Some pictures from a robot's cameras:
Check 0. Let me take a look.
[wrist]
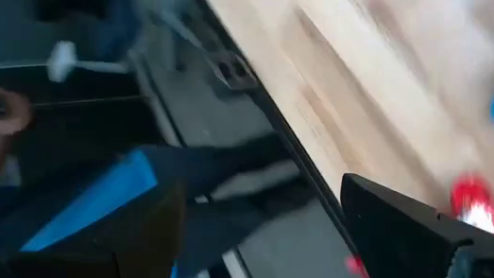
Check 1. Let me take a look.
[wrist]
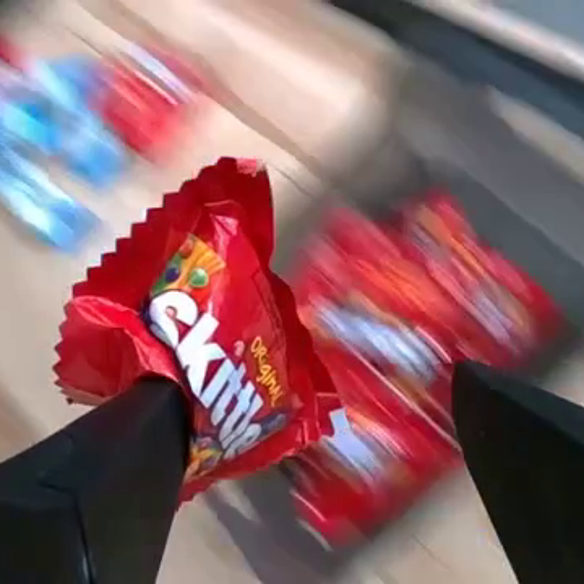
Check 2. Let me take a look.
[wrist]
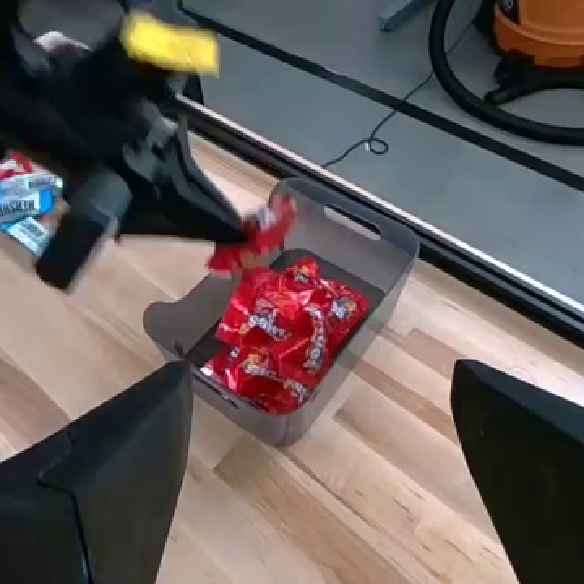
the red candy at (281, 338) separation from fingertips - 29.5 centimetres
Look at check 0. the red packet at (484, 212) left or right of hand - right
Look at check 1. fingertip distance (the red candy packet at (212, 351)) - 2.6 centimetres
